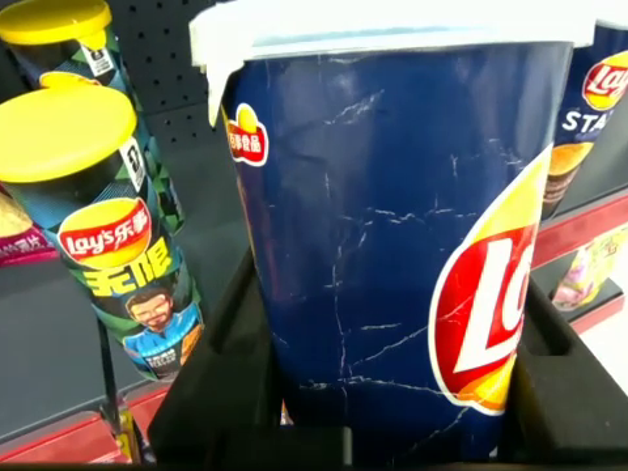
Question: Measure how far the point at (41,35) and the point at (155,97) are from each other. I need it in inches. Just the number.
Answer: 8.1

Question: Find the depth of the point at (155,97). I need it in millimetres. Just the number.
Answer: 497

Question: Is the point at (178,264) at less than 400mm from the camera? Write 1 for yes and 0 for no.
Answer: 1

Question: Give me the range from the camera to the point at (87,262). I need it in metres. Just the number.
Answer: 0.232

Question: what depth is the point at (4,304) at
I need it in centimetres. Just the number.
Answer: 39.6

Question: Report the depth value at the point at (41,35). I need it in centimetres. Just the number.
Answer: 29.2

